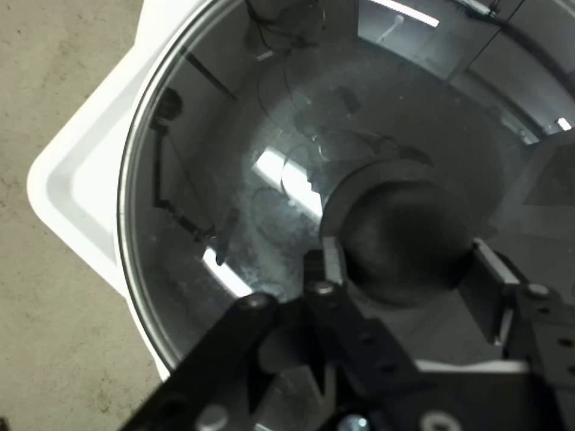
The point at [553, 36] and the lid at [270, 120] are 13.2 centimeters apart.
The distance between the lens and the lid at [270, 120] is 21.2 centimeters.
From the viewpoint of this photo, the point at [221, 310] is 21.5 centimeters away.
